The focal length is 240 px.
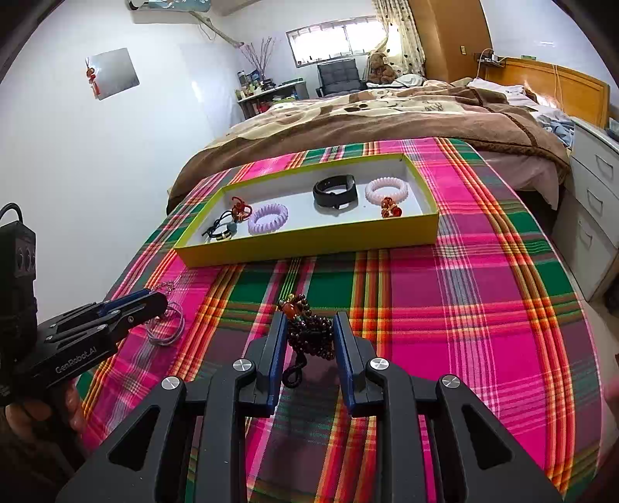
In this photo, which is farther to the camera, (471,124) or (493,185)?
(471,124)

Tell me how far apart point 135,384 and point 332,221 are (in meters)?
0.27

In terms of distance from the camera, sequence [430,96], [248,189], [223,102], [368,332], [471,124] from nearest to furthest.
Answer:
[368,332] < [248,189] < [471,124] < [430,96] < [223,102]

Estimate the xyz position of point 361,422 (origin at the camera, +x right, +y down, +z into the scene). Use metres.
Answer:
(0.031, 0.094, 0.112)

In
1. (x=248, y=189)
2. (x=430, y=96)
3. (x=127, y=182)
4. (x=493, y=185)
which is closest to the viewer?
(x=493, y=185)

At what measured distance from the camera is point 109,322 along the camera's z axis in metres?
0.11

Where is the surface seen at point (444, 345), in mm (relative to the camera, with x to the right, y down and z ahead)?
(90, 56, 130)

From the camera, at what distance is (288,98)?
222.1 cm

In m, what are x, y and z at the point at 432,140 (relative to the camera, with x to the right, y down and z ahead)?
(0.239, -0.229, 0.369)

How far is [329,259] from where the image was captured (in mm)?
216

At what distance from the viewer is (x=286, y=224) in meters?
0.27

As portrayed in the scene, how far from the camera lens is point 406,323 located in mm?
151

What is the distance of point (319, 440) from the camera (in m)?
0.11

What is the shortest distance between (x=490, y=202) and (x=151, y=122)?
6.513 feet

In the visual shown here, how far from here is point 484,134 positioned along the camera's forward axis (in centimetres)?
53.5

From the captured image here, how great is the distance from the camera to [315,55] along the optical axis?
210.4cm

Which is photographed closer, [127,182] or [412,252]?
[412,252]

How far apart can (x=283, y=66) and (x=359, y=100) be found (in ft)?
6.11

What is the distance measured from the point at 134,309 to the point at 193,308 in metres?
0.08

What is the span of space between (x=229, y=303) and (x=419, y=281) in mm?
167

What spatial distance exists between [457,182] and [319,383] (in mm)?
286

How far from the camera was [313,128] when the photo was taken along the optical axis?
0.80m

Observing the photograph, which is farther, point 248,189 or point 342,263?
point 248,189
